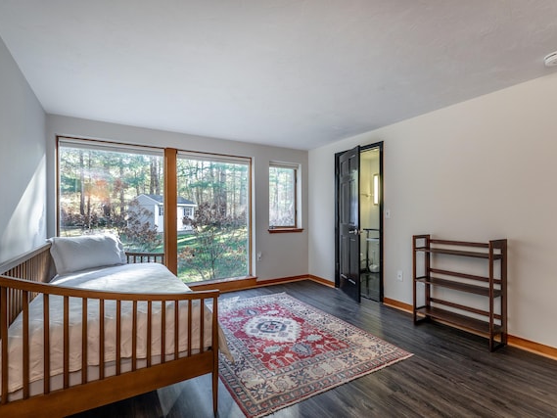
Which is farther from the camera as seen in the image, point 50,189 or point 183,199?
point 183,199

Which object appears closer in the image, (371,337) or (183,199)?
(371,337)

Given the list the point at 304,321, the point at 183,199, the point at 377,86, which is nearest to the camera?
the point at 377,86

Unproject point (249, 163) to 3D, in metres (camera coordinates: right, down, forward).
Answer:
(-0.49, -0.74, 4.49)

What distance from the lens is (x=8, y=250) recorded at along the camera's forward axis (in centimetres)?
190

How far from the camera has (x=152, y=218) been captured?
3.68 m

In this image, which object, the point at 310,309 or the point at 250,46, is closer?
the point at 250,46

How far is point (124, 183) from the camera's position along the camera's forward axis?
3520mm

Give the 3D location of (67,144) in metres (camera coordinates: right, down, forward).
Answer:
(-2.53, -0.77, 3.24)

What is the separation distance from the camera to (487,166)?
2.65m

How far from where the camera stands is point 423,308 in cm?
299

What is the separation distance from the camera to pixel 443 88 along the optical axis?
2491mm

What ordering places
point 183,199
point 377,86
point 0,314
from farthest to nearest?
1. point 183,199
2. point 377,86
3. point 0,314

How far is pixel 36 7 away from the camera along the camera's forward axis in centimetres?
148

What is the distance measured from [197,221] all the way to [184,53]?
2.55 metres

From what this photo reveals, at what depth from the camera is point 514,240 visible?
248cm

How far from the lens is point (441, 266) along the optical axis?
300cm

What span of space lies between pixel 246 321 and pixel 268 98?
236 cm

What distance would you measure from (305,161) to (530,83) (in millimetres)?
3125

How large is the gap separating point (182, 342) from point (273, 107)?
2334mm

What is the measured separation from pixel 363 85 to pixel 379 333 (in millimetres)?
2363

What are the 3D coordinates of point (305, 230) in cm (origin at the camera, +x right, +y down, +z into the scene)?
(50, 39, 498)

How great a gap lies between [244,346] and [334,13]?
101 inches
